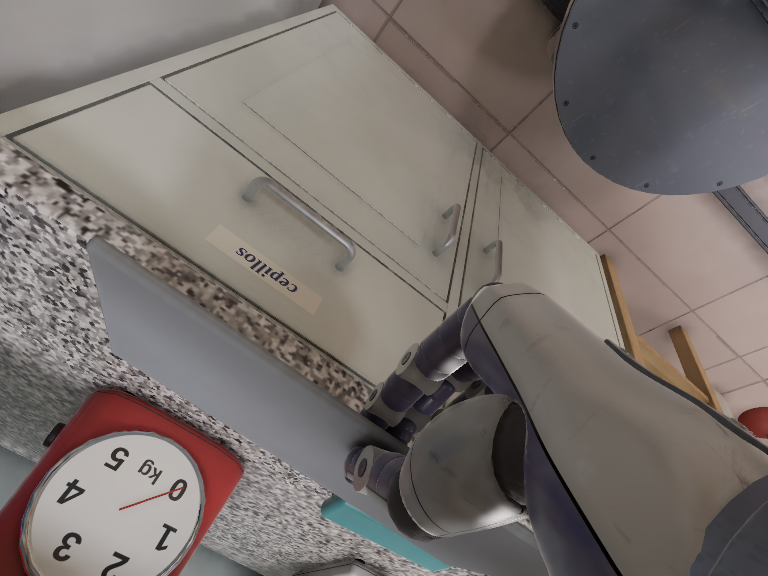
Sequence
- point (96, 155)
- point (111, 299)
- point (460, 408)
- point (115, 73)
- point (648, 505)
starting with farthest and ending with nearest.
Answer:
point (115, 73) > point (96, 155) > point (111, 299) > point (460, 408) > point (648, 505)

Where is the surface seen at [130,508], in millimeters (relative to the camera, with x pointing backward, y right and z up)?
(-327, -200, -174)

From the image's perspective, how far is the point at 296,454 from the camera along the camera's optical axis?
0.24 m

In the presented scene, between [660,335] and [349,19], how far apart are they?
119.6cm

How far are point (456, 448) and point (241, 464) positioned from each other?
1.243ft

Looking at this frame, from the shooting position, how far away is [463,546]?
23.1 centimetres

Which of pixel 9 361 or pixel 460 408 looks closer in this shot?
pixel 460 408

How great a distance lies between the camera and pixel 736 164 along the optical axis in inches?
26.84

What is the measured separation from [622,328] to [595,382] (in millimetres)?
954

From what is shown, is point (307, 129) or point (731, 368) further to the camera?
point (731, 368)

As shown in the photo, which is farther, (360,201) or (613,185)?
(613,185)

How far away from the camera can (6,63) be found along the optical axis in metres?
0.32

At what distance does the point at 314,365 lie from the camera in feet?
1.04

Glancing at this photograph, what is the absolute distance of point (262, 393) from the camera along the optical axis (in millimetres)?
182

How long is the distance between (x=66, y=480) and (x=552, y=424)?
37.7 cm

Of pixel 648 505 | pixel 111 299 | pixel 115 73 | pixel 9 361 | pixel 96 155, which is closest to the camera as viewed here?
pixel 648 505

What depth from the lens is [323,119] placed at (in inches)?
22.01

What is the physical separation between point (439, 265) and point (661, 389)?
0.47m

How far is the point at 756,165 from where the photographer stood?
0.68 m

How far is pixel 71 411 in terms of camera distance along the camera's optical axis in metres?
0.44

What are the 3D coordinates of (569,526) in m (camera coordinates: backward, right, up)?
(-0.069, 0.031, -0.040)

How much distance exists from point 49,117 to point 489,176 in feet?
2.35

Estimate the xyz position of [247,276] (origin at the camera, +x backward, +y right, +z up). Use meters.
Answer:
(-0.347, -0.114, 0.010)
